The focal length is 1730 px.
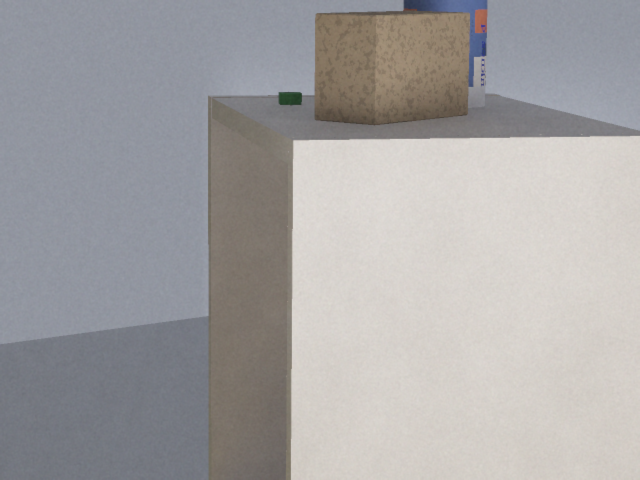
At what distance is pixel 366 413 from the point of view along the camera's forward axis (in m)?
1.046

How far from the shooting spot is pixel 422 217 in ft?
3.394

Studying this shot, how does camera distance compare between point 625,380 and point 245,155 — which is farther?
point 245,155

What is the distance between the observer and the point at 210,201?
1.337m

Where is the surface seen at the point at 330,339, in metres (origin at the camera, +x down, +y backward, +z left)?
(0.059, -1.034, -0.006)

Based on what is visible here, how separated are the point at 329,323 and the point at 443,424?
9.7 cm

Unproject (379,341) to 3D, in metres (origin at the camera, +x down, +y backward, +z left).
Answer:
(0.061, -1.041, -0.036)

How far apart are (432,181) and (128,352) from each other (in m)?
5.080

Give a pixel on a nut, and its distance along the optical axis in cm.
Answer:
[290,98], 125.9 cm

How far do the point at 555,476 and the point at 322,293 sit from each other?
0.631ft

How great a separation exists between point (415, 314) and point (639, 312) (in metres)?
0.144

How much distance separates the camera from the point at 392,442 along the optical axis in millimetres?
1053

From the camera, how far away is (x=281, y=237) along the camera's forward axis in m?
1.350

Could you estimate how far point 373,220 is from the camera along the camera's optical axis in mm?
1028

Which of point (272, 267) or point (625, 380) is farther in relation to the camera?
point (272, 267)

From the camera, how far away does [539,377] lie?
3.499ft

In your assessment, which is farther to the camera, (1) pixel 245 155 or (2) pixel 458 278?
(1) pixel 245 155

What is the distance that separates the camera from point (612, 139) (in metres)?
1.052
